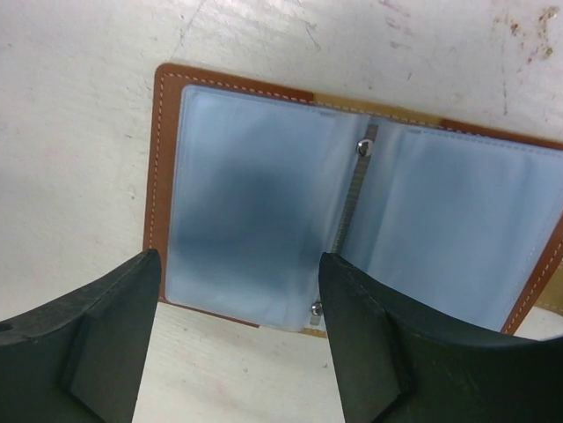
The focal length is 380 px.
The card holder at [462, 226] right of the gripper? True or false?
True.
